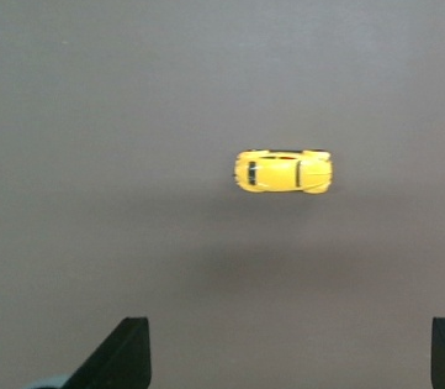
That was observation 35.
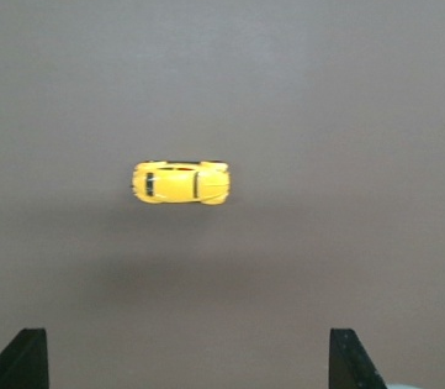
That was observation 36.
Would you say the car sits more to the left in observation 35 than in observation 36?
no
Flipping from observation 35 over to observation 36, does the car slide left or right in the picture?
left
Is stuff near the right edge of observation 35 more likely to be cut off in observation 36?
no
